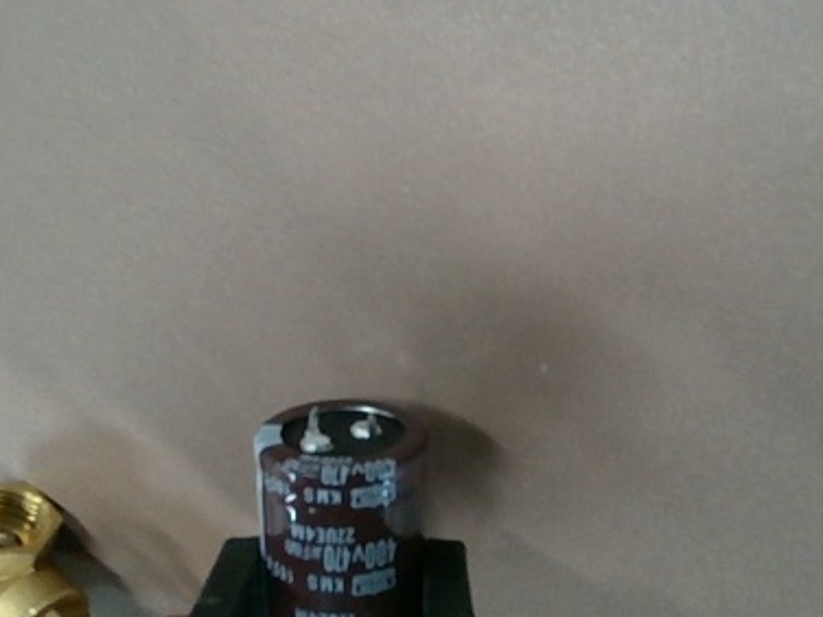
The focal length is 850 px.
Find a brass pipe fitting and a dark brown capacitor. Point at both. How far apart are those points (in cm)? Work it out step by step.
Brass pipe fitting: at (5, 576), depth ≈ 19.1 cm
Dark brown capacitor: at (335, 545), depth ≈ 13.7 cm
Gap across the image ≈ 8.2 cm
Depth gap = 19.1 − 13.7 = 5.4 cm
Total distance = √(gap across the image² + depth gap²) = √(8.2² + 5.4²) = 9.8 cm
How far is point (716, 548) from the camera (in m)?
0.156
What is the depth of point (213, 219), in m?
0.174
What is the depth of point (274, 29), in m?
0.159
